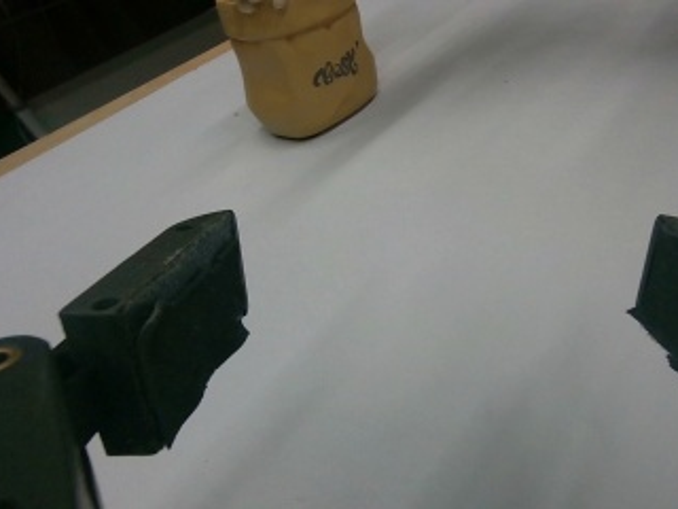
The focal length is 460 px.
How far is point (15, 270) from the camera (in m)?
0.244
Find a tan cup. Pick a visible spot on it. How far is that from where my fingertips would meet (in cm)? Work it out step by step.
Where the fingertips would meet: pixel (448, 285), depth ≈ 11.4 cm
Tan cup: pixel (301, 47), depth ≈ 24.8 cm
Forward = object depth − fingertip depth = 24.8 − 11.4 = 13.4 cm
Right of the fingertips ≈ -6.8 cm
Down from the fingertips ≈ -12.0 cm
Distance = √(forward² + right² + down²) = √(13.4² + (-6.8)² + (-12.0)²) = 19.2 cm
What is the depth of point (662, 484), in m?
0.118
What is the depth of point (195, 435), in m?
0.154
